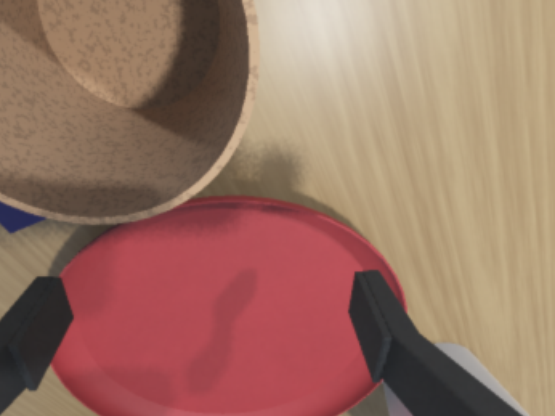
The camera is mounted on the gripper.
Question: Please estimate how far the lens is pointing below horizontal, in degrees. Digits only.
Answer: 58

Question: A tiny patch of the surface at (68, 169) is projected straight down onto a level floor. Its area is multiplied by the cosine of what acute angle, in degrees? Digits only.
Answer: 86

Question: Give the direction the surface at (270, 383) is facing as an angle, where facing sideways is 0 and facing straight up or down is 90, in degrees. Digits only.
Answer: 90

